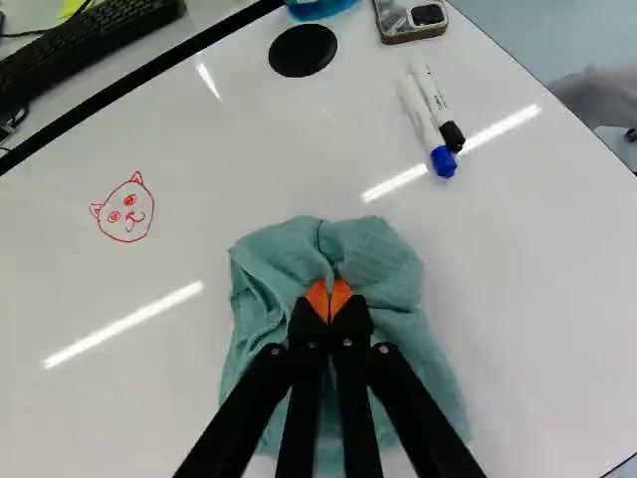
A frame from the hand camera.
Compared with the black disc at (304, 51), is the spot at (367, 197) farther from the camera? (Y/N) N
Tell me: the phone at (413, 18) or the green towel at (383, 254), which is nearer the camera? green towel
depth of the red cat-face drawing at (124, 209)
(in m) 0.279
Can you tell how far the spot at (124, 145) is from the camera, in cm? 30.5
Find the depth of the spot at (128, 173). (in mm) 292
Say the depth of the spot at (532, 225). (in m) 0.212
